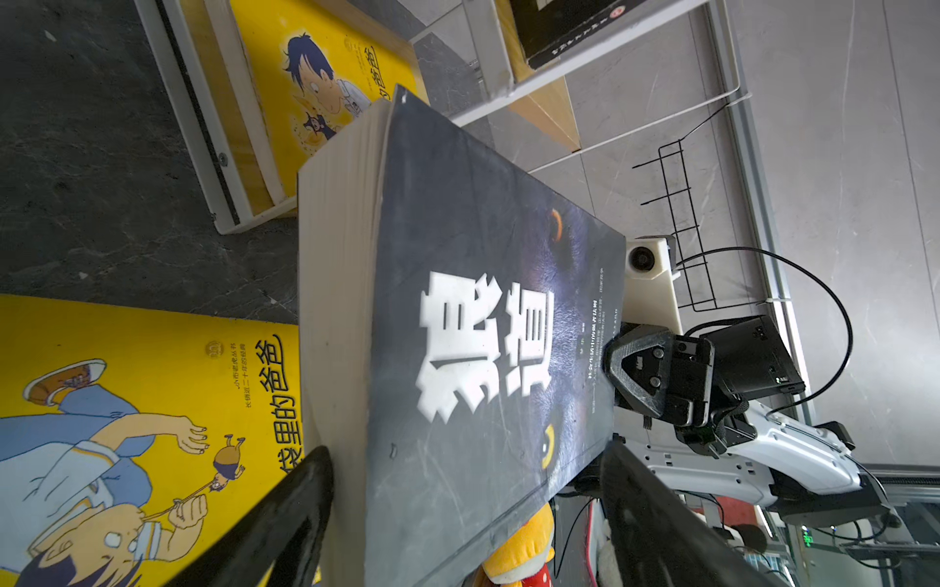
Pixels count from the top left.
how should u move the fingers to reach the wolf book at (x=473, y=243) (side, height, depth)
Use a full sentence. My fingers reach the wolf book at (x=473, y=243) once I move 3 millimeters right, 47 millimeters up and 45 millimeters forward.
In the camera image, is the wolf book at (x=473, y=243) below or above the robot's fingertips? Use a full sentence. The wolf book at (x=473, y=243) appears above the robot's fingertips in the camera image.
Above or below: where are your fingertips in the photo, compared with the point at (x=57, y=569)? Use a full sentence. In the photo, the fingertips are above the point at (x=57, y=569).
